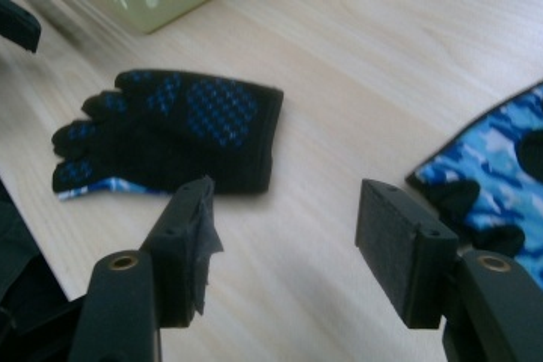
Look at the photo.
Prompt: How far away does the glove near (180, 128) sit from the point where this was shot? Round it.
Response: 17 cm.

